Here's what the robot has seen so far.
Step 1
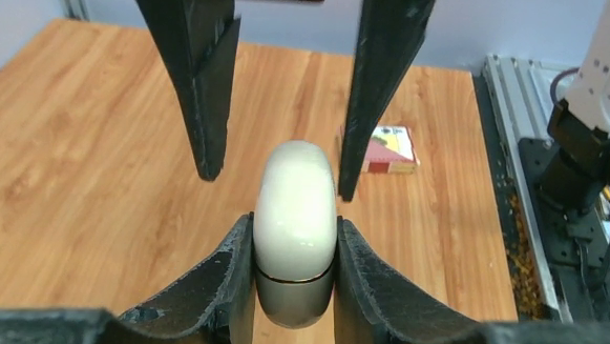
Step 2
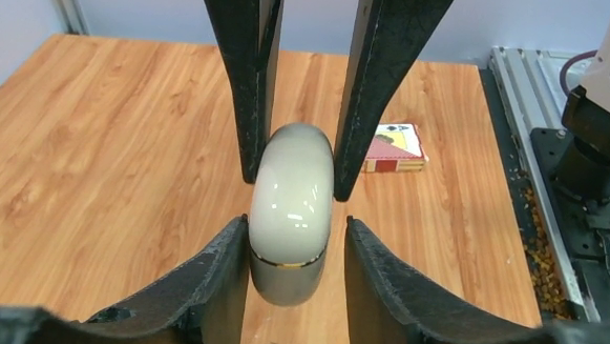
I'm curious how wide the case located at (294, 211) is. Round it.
2 cm
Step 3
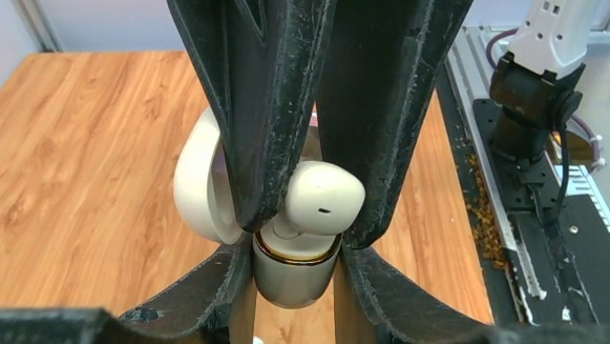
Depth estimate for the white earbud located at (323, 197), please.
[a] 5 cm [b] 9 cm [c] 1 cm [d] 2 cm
[b]
